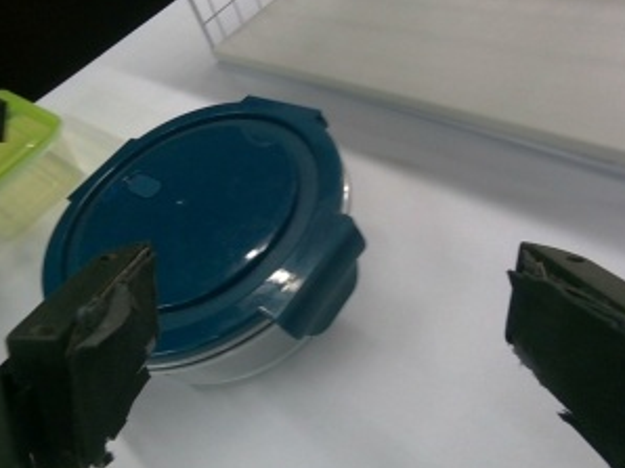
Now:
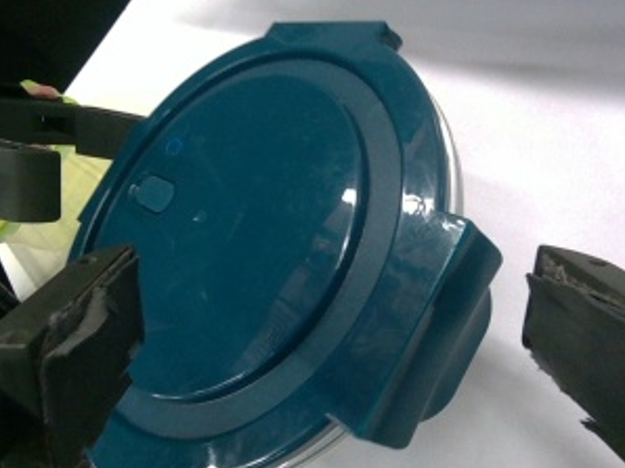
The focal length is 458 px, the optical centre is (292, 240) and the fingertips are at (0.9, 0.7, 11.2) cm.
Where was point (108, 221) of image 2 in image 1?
[98, 201]
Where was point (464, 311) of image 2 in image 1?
[341, 269]
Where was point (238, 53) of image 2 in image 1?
[219, 107]
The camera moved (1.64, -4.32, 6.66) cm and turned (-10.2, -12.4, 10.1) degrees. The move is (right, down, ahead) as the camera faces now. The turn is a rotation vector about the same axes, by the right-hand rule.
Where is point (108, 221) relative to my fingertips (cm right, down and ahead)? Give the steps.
In image 1: (98, 201)
Lens distortion: small
Corrected for the turn = (98, 201) rotated by (10.2, 12.4, -10.1) degrees = (193, 147)
Shift in x = 193 - 108 = 85 px
Pixels from centre = 193 - 292 = -99 px
Depth = (focal length * move right - pixels from centre * move ahead) / shift = (458 * 1.64 - (-99) * 6.66) / 85 = (751.12 - (-659.34)) / 85 = 1410.46 / 85 = 16.6 cm
Right of the camera = (x - centre x) * depth / focal length = (108 - 292) * 16.6 / 458 = -6.7 cm
Down from the camera = (y - centre y) * depth / focal length = (221 - 240) * 16.6 / 458 = -0.7 cm
From the fingertips = (right, down, depth) - fingertips = (-6.7, -0.7, 16.6) - (0.9, 0.7, 11.2) = (-7.6, -1.4, 5.4) cm
Between the fingers? no
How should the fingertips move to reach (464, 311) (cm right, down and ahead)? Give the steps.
In image 1: (341, 269)
Lens distortion: small
Corrected for the turn = (341, 269) rotated by (10.2, 12.4, -10.1) degrees = (443, 168)
Shift in y = 168 - 311 = -143 px
Pixels from centre = 168 - 240 = -72 px
Depth = (focal length * move down - pixels from centre * move ahead) / shift = (458 * (-4.32) - (-72) * 6.66) / (-143) = (-1978.56 - (-479.52)) / (-143) = -1499.04 / (-143) = 10.5 cm
Right of the camera = (x - centre x) * depth / focal length = (464 - 292) * 10.5 / 458 = 3.9 cm
Down from the camera = (y - centre y) * depth / focal length = (311 - 240) * 10.5 / 458 = 1.6 cm
From the fingertips = (right, down, depth) - fingertips = (3.9, 1.6, 10.5) - (0.9, 0.7, 11.2) = (3.0, 0.9, -0.7) cm
Between the fingers? maybe
